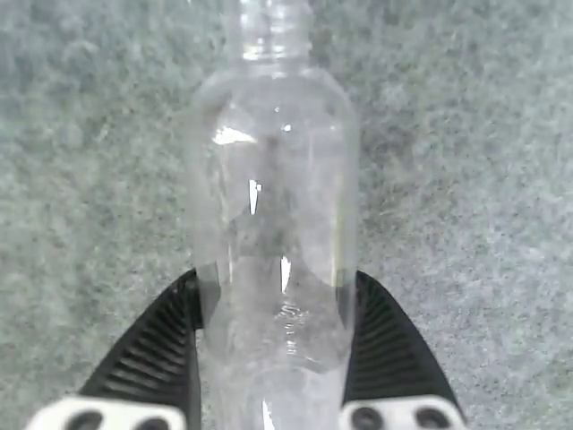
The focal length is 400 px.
closest to lens, the point at (529, 396) or the point at (279, 320)	The point at (279, 320).
est. distance the point at (52, 262) to the point at (153, 46)	7.3 cm.
camera-to-point at (153, 46) distance	11.4 cm.
camera range to the point at (406, 45)	12.3 cm.
the point at (544, 405) vs the point at (52, 262) nearer camera	The point at (52, 262).
the point at (352, 141) observed depth	12.5 cm.
the point at (279, 320)–the point at (544, 405) distance	12.8 cm.
